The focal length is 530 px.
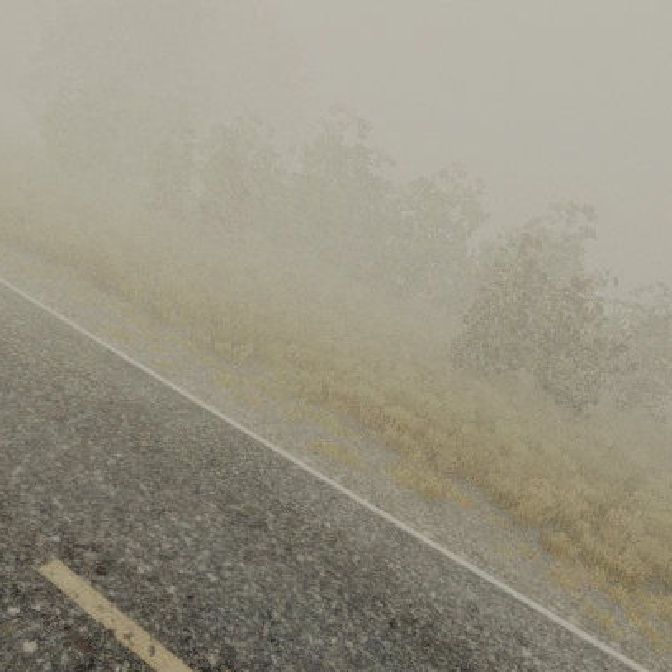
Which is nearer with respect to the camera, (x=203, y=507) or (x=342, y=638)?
(x=342, y=638)

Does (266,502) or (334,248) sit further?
(334,248)

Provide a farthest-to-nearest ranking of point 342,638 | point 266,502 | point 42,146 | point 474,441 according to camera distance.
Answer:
point 42,146
point 474,441
point 266,502
point 342,638

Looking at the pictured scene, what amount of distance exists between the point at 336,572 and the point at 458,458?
5.09m

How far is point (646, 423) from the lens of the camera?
1884 cm

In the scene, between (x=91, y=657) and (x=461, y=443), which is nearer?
(x=91, y=657)

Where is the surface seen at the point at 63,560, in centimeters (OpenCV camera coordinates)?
(-213, 176, 422)

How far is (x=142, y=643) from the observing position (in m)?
3.80

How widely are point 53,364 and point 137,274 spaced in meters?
7.24

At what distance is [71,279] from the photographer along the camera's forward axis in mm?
11498

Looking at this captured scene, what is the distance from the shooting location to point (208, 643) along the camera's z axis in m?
4.00

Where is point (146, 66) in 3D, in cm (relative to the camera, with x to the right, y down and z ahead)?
(-940, -1339, 2635)

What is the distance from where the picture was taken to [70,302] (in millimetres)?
10201

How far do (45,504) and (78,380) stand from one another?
265cm

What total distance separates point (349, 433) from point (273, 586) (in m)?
4.52

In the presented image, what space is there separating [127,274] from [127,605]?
10190 mm

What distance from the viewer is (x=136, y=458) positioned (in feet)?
19.3

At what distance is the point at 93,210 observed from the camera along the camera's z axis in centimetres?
1855

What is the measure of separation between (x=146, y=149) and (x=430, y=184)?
49.9 ft

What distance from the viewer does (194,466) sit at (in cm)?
618

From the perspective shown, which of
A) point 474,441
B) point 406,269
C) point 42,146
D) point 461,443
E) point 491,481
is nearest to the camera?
point 491,481

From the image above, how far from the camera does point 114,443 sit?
5988 mm

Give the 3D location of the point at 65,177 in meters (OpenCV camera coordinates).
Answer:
(-12.17, -7.15, 24.02)
